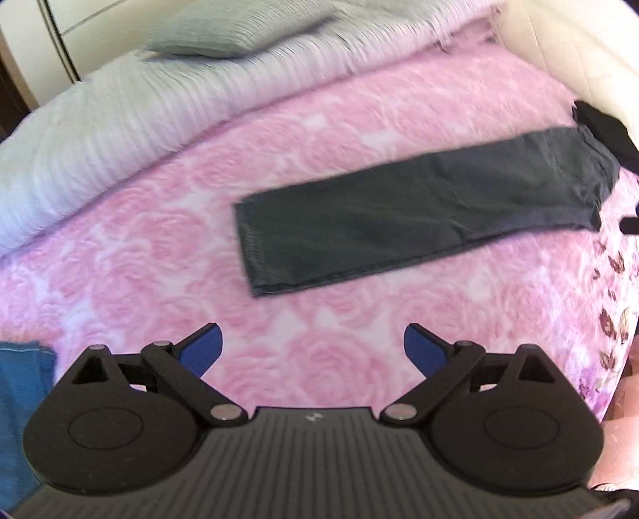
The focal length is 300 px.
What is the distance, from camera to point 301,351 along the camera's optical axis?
344mm

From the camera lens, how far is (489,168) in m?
0.469

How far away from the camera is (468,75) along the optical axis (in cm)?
67.2

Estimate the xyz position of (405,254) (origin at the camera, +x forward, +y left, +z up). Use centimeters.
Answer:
(39.6, -12.0, 0.8)

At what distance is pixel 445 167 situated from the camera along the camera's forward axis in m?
0.474

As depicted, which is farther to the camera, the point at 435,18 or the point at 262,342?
the point at 435,18

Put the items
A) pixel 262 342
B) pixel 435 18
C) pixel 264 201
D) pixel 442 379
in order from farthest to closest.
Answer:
pixel 435 18
pixel 264 201
pixel 262 342
pixel 442 379

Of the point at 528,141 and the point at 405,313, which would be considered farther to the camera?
the point at 528,141

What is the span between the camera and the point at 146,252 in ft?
1.354

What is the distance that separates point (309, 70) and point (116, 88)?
459mm

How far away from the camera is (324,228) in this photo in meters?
0.419

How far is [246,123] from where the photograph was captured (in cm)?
55.3

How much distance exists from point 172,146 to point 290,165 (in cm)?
24.1

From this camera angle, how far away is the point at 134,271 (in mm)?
397

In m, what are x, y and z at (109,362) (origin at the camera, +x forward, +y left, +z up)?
(0.074, 0.067, -0.033)

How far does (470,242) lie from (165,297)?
449mm

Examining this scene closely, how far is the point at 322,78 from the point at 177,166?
1.200 feet

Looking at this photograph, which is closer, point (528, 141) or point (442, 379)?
point (442, 379)

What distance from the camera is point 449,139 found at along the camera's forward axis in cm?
52.0

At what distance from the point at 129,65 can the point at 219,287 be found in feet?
2.399

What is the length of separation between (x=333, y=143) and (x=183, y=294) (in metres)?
0.361

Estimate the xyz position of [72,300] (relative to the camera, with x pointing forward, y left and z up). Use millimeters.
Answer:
(367, 411, -67)

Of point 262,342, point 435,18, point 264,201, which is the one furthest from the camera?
point 435,18
